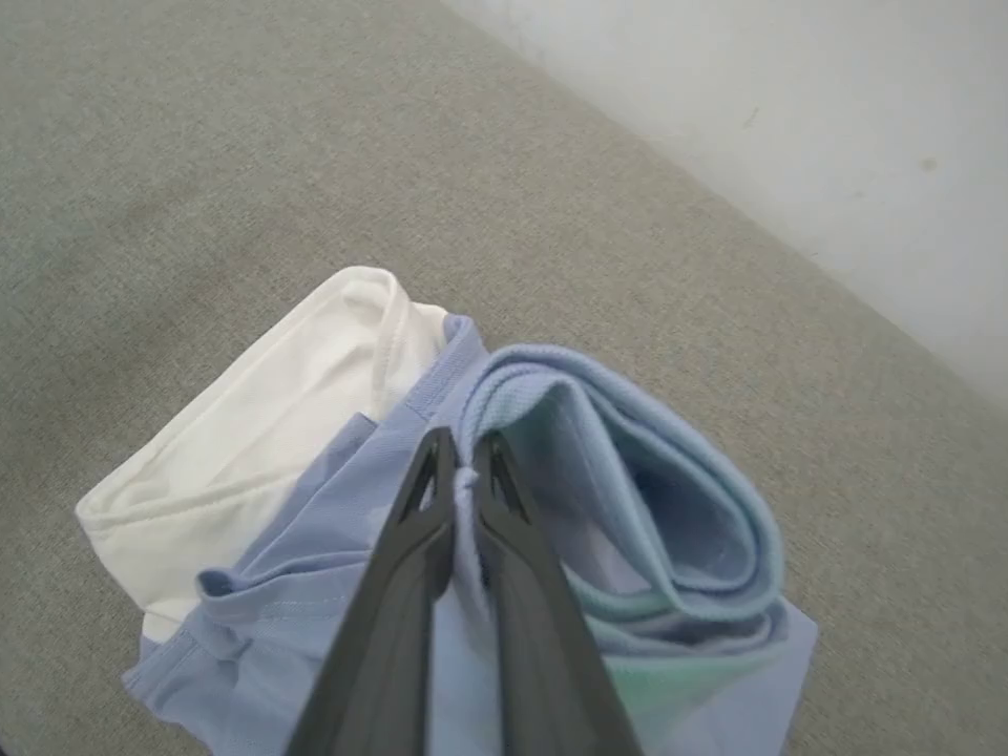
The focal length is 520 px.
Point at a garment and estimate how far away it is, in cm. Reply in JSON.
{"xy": [177, 510], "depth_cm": 20.7}
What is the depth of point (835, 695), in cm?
22.8
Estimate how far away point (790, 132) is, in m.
0.41
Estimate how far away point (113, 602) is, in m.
0.21
